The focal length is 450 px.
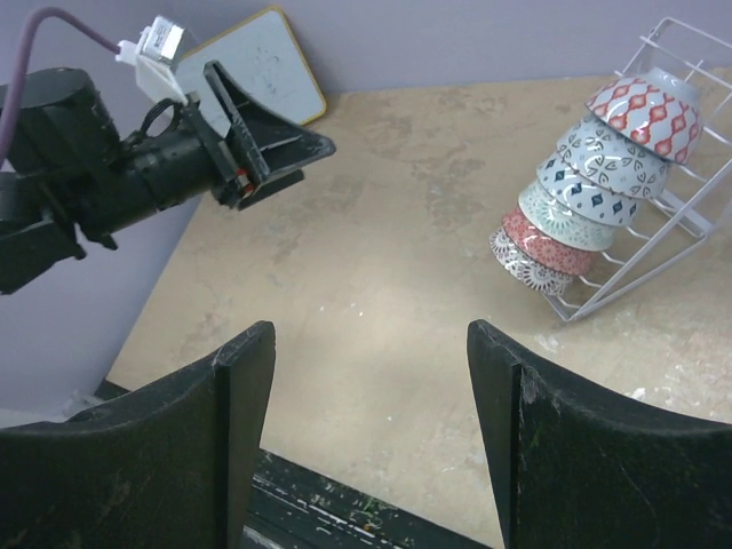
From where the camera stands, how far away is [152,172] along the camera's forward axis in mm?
353

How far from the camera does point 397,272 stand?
27.19 inches

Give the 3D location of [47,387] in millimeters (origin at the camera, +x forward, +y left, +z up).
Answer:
(790, 582, -189)

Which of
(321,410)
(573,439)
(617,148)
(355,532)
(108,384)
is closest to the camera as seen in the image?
(573,439)

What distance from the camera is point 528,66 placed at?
75.1 cm

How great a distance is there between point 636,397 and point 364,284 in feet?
1.29

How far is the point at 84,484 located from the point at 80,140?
33.2 cm

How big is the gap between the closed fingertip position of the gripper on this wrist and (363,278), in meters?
0.56

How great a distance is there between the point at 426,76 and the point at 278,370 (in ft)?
1.96

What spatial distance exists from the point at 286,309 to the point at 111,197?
419mm

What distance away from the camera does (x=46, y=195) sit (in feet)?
1.06

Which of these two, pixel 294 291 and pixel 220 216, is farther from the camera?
pixel 220 216

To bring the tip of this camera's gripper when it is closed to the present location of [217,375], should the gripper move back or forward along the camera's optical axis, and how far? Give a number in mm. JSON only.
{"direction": "back", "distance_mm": 53}

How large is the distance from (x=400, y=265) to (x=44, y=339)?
2.074 ft

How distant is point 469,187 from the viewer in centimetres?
71.1

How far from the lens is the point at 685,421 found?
7.2 centimetres

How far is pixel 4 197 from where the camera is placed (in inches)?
12.62

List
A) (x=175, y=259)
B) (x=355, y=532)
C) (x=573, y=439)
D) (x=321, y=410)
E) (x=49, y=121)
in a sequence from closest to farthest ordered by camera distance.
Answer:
(x=573, y=439) < (x=49, y=121) < (x=355, y=532) < (x=321, y=410) < (x=175, y=259)

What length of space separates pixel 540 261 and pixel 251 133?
1.061 feet

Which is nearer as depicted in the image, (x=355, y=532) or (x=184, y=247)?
(x=355, y=532)

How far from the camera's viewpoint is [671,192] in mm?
579

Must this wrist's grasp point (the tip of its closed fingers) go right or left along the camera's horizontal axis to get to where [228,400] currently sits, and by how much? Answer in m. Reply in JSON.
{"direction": "left", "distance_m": 0.031}

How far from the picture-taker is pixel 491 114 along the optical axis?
0.76m

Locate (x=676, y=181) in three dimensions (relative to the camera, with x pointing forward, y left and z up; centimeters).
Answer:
(58.4, -39.9, 13.1)

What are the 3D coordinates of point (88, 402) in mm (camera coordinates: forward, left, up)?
(822, 528, -224)

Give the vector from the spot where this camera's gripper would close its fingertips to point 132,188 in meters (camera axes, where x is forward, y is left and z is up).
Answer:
(0.199, 0.188, 0.088)

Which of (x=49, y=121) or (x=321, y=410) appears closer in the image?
(x=49, y=121)
